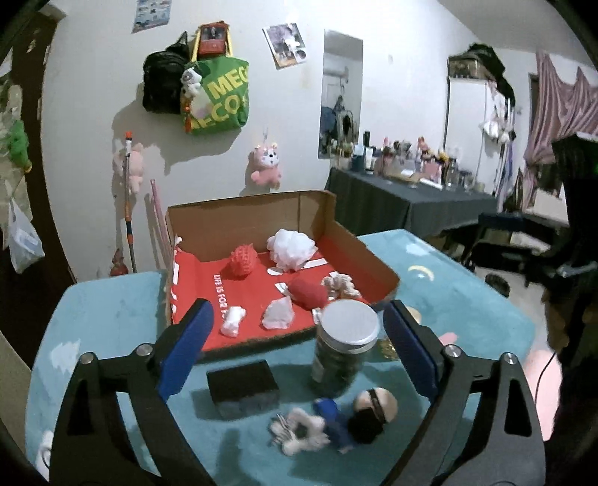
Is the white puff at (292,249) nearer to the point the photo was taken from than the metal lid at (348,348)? nope
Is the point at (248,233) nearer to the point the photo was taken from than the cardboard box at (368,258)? nope
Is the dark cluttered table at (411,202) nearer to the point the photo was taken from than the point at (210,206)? nope
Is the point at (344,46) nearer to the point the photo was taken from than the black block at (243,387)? nope
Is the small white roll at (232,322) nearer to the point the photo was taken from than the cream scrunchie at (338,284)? yep
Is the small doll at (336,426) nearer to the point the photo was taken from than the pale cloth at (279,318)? yep
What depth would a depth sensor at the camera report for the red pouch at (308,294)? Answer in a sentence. I'd say 376 mm.
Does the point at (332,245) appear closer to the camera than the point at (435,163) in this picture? yep
